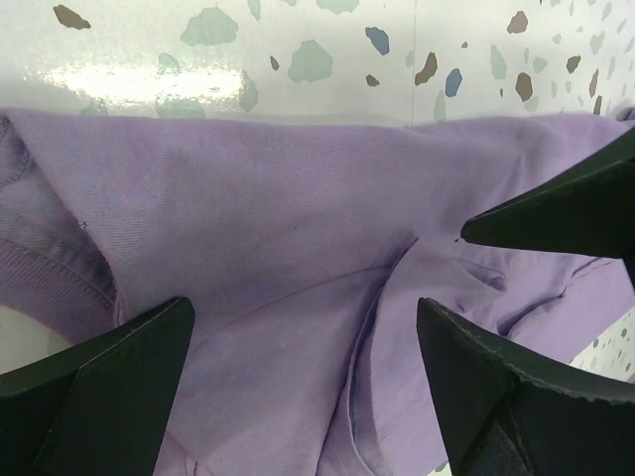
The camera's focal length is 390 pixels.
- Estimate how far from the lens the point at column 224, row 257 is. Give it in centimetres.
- about 14.4 cm
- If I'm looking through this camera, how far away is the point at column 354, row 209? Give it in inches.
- about 6.9 in
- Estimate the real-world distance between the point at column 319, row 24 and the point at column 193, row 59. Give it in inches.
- about 2.2 in
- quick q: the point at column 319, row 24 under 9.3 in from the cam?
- yes
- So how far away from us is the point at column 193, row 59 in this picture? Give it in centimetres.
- about 13.2 cm
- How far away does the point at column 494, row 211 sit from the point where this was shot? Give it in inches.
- about 7.2 in
